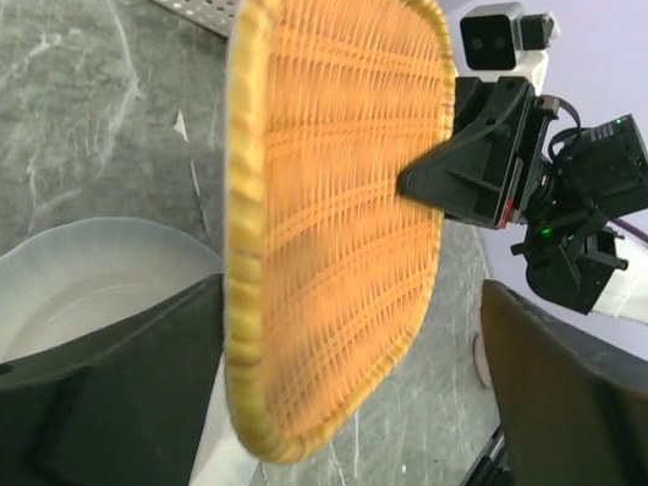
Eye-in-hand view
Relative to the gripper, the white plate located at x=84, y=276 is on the left.
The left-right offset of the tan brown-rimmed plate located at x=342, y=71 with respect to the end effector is 1 cm left.
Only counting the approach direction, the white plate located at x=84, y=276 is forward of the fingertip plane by 5 cm.
